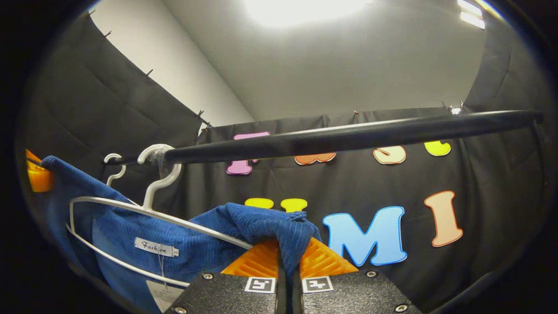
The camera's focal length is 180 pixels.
Report the depth value at pixel 370,43.
It's 1.42 m away.

Please compute the straight-line distance between pixel 264,129 and pixel 370,43.
Around 1.68 m, point to point.

Tell me if pixel 368,55 is farther away than pixel 390,204.
Yes

Looking at this photo, what's the depth of pixel 224,110?
It's 2.34 m away.

